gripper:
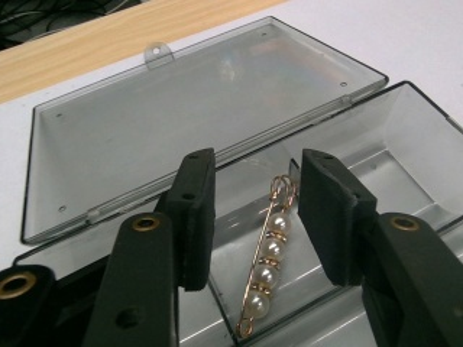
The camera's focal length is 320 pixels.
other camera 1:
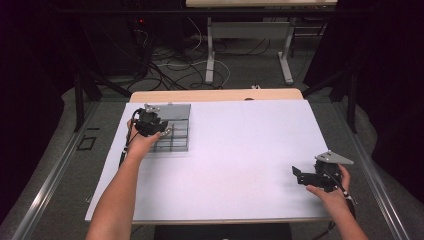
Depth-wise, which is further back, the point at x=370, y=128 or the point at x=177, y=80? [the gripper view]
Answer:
That would be the point at x=177, y=80.
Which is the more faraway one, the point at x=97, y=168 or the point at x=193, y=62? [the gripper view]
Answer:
The point at x=193, y=62, I'd say.
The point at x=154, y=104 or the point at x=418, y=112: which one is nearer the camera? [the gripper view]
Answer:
The point at x=418, y=112 is the nearer one.
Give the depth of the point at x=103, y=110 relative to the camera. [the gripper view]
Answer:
The point at x=103, y=110 sits about 8.1 in away.
